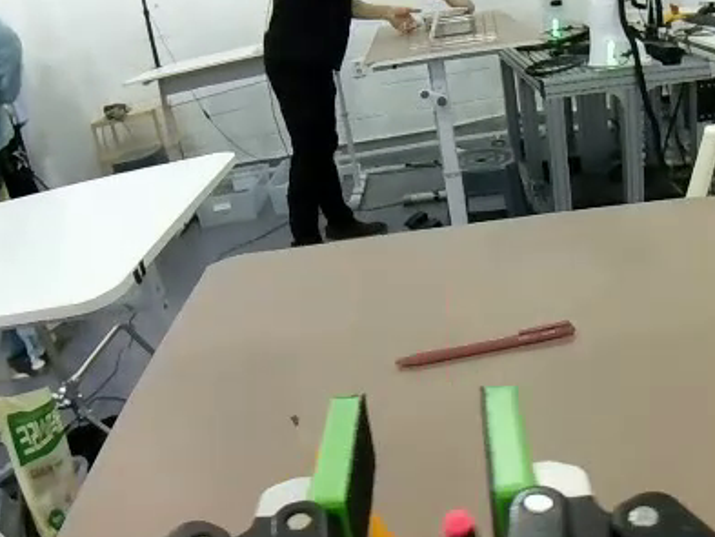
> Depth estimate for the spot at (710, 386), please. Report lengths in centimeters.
40.6 centimeters from the camera.
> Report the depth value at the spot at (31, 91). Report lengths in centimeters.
About 396.1 centimeters.
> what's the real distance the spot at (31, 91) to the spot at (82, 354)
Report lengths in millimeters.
Around 2342 millimeters.
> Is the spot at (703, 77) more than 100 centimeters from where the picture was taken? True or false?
True.
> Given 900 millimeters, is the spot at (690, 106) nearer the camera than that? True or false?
False.
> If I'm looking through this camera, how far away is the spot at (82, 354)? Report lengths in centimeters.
It's 253.0 centimeters away.
